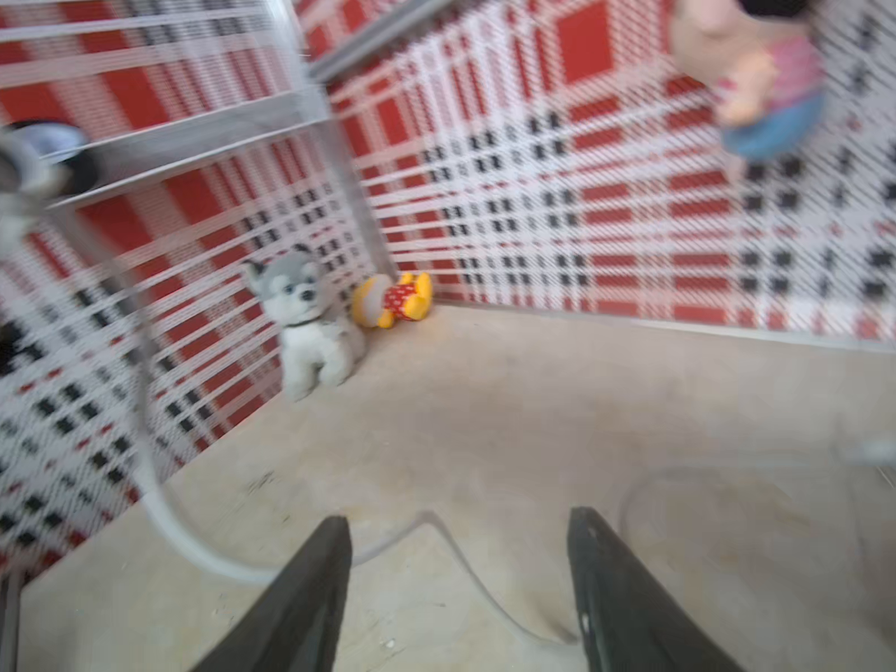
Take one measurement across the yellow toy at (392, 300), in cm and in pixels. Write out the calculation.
Actual span ≈ 16.9 cm
Opposite edges: (352, 304), (431, 298)
Span in the image = √((431 − 352)² + (304 − 298)²) = 79 px
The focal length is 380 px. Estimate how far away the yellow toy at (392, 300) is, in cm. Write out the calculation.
Distance = focal length × actual span ÷ span in the image = 380 × 16.9 ÷ 79 = 81.3 cm
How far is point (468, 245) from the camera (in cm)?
75.0
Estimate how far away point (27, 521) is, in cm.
53.6
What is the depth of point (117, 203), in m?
0.571
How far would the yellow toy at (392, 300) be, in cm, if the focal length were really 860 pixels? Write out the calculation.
Distance = focal length × actual span ÷ span in the image = 860 × 16.9 ÷ 79 = 184.0 cm
